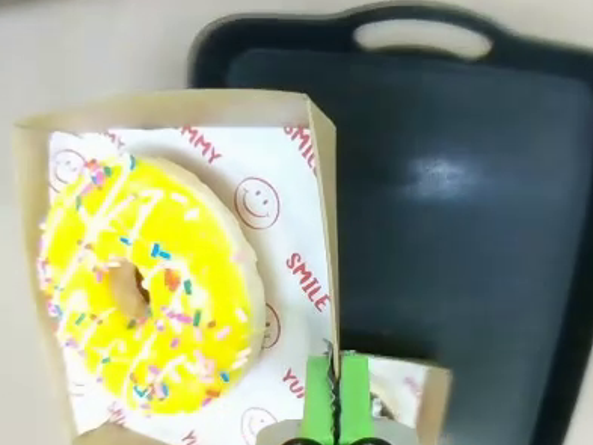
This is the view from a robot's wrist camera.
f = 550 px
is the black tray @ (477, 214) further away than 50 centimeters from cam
No.

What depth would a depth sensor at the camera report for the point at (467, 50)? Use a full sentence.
The estimated depth of the point at (467, 50) from the camera is 32.7 centimeters.

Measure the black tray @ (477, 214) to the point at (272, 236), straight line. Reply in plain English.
Straight-line distance, the black tray @ (477, 214) to the point at (272, 236): 23.3 centimeters.

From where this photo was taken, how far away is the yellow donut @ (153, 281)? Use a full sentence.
Looking through the camera, the yellow donut @ (153, 281) is about 15.9 centimeters away.

